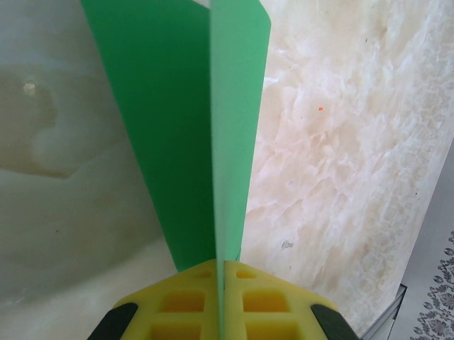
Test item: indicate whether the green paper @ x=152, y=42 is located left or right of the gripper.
Left.

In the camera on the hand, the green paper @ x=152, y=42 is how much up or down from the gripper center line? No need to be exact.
71 mm up.

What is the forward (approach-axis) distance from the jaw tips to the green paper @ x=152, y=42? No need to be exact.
About 21 mm.

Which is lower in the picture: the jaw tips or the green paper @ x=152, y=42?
The jaw tips.

